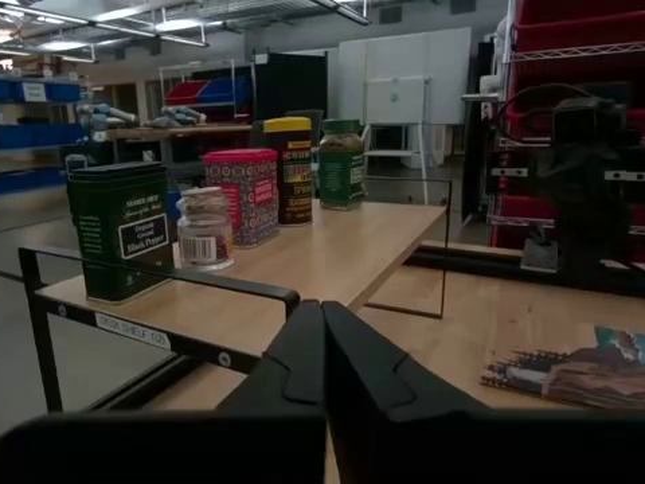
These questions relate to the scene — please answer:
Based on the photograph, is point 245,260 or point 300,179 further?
point 300,179

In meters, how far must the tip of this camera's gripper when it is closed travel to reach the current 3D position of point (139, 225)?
0.194

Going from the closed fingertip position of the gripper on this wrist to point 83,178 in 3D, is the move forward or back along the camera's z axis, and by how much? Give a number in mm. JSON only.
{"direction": "forward", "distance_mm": 128}

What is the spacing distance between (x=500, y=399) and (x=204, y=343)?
31.7 centimetres

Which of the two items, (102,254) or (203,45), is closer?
(102,254)

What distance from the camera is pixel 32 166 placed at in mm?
5063

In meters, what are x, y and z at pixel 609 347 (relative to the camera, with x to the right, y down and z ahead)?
(0.310, 0.115, 0.495)

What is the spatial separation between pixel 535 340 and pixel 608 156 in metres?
0.220

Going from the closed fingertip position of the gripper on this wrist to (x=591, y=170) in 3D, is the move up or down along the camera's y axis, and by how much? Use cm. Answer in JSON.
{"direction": "up", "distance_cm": 10.0}

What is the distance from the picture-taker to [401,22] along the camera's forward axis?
16.534 ft

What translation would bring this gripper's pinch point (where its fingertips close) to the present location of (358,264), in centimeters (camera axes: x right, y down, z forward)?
(2.5, -0.3, 22.1)

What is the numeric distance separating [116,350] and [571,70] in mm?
2275

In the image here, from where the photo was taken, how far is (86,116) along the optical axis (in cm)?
346.3

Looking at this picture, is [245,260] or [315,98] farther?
[315,98]

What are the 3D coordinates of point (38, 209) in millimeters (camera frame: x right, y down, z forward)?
(-3280, -381, 4725)

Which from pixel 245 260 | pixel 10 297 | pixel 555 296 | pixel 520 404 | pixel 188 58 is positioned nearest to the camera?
pixel 245 260

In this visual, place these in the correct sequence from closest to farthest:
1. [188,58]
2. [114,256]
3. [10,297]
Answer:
1. [114,256]
2. [10,297]
3. [188,58]

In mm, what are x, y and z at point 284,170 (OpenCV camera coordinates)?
(-39, -72, 435)

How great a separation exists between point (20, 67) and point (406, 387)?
6.458 meters

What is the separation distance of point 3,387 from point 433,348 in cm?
189.2

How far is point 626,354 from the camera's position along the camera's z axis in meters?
0.479

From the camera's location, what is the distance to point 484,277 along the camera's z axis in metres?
0.725

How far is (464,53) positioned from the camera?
466.2 centimetres

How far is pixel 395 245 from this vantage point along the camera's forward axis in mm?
383

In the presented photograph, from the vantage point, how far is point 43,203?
4895 millimetres

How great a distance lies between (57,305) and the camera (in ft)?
0.839

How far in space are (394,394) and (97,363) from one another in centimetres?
212.2
